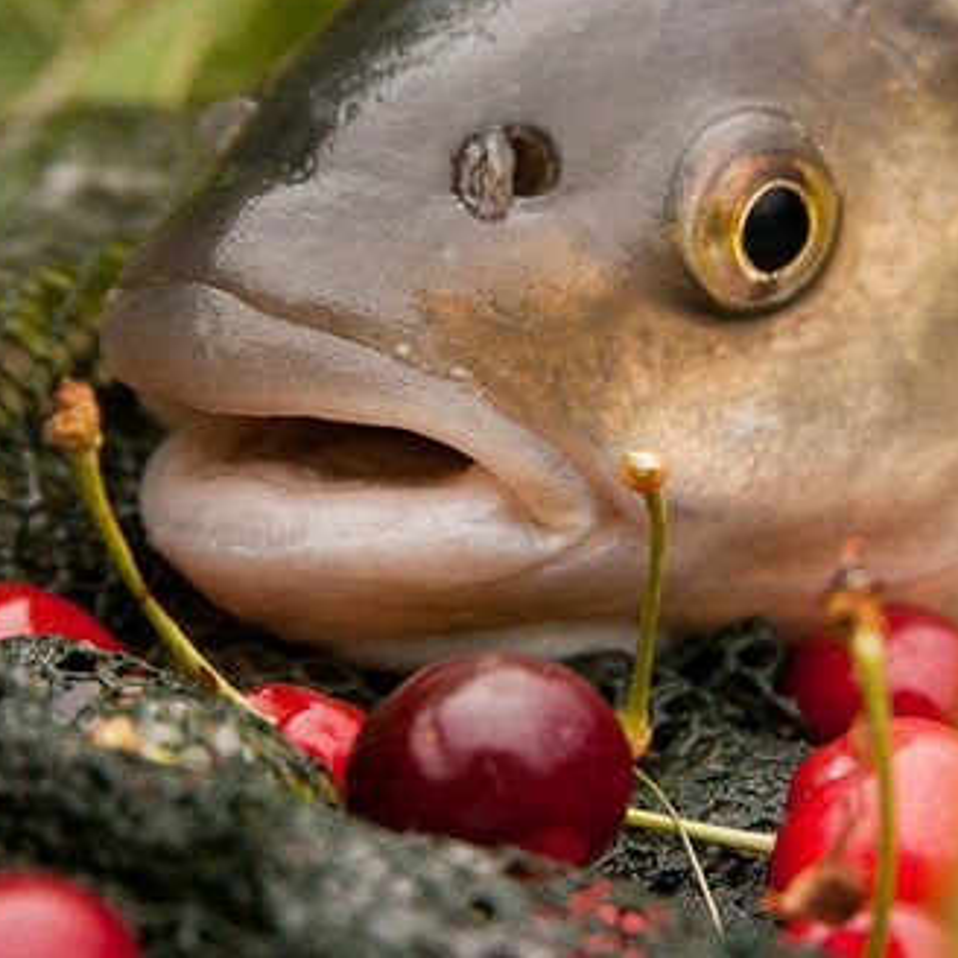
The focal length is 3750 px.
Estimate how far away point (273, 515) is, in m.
0.319
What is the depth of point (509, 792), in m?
0.270
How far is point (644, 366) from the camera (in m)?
0.320
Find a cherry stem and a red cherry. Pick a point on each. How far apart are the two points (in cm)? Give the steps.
Cherry stem: pixel (97, 503), depth ≈ 28.7 cm
Red cherry: pixel (495, 757), depth ≈ 27.0 cm
Difference in the image plane ≈ 3.6 cm
Depth difference = 28.7 − 27.0 = 1.7 cm
Total distance = √(difference in the image plane² + depth difference²) = √(3.6² + 1.7²) = 4.0 cm
